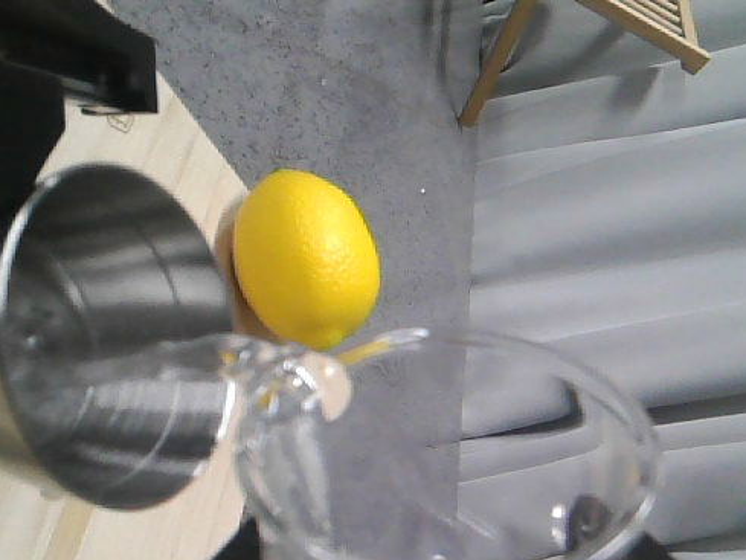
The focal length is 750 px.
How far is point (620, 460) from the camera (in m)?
0.095
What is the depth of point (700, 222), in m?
0.754
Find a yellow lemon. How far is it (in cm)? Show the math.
Position in the image: (307, 263)
Edges: (246, 199), (366, 319)
Apparent size = √((366 − 246)² + (319 − 199)²) = 170 px
Actual size ≈ 7.7 cm
Distance = focal length × actual size ÷ apparent size = 750 × 7.7 ÷ 170 = 34.0 cm
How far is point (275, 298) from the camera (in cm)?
33.1
